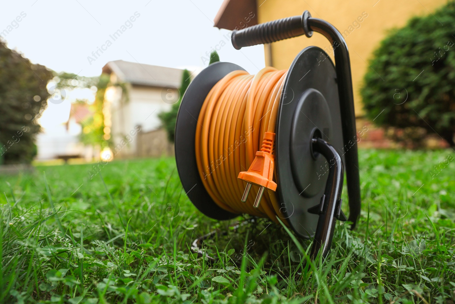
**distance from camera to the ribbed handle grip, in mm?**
about 470 mm

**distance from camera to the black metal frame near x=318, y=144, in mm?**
about 448 mm

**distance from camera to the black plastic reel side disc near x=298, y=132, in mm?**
about 422 mm

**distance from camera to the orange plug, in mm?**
about 383 mm

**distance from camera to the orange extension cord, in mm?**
about 451 mm

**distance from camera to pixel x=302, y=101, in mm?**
about 426 mm

